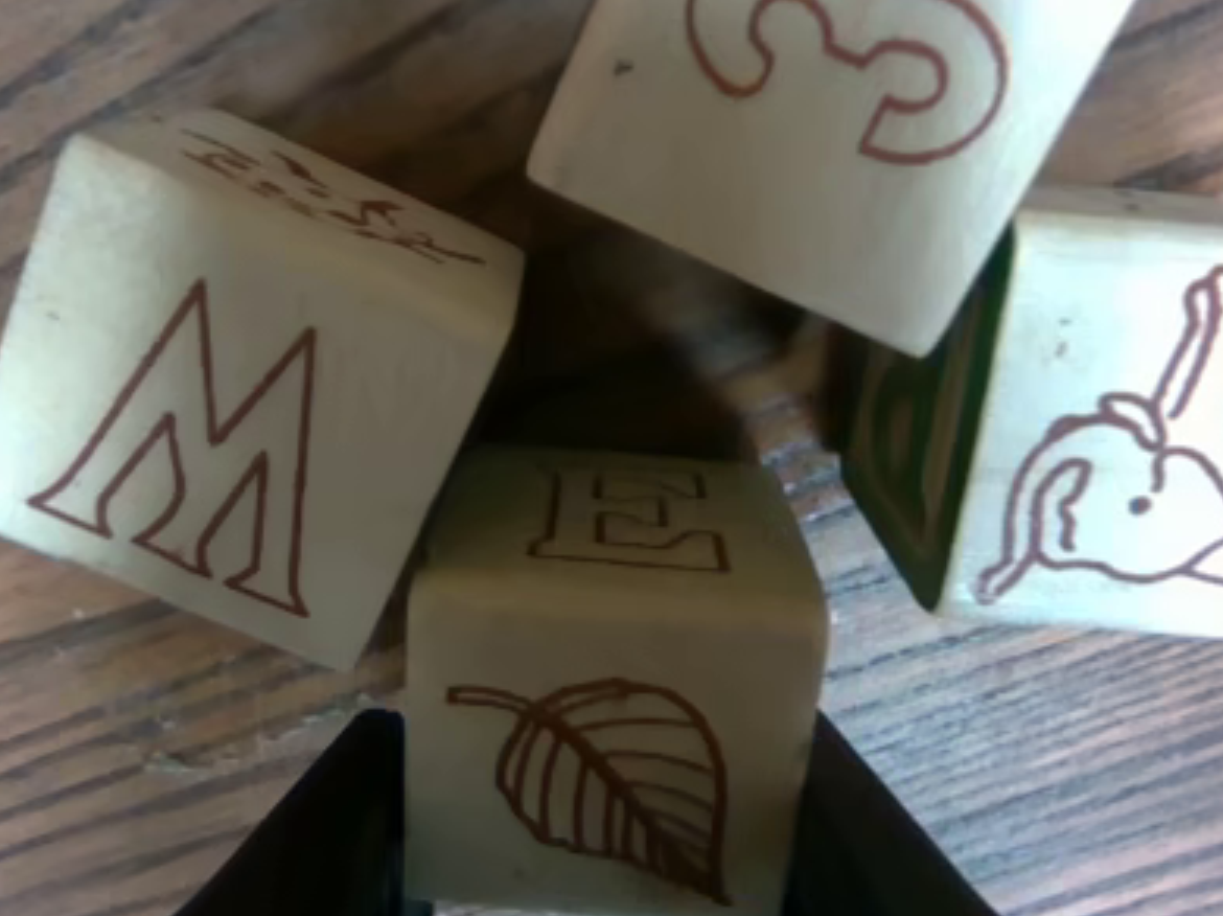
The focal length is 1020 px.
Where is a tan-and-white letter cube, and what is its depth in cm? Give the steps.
Position in the image: (258, 327)
Edge pixels: (19, 287), (450, 460)
Span in the image = √((450 - 19)² + (460 - 287)²) = 464 px
Actual span ≈ 3.0 cm
Distance from the camera = focal length × actual span / span in the image = 1020 × 3.0 / 464 = 6.6 cm
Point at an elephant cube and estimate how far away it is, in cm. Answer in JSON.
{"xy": [1130, 465], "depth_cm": 6.9}
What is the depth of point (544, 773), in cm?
7.5
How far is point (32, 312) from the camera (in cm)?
6.6
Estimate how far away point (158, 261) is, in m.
0.065
